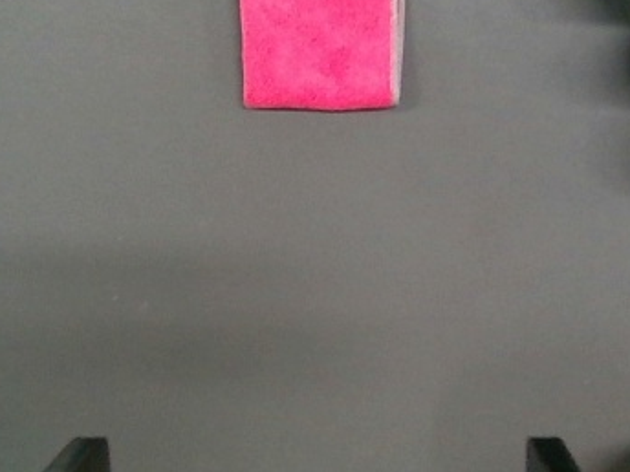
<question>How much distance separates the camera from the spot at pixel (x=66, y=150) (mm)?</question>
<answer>approximately 582 mm</answer>
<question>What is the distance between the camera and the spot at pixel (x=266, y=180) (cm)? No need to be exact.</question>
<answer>approximately 57 cm</answer>
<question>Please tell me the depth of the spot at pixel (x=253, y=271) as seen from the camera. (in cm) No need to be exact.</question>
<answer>approximately 59 cm</answer>
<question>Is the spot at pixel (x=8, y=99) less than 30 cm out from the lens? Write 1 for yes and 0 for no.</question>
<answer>0</answer>
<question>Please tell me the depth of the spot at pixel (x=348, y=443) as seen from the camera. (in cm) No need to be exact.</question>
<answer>approximately 62 cm</answer>
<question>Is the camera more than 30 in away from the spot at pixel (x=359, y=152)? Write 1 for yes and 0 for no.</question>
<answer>0</answer>
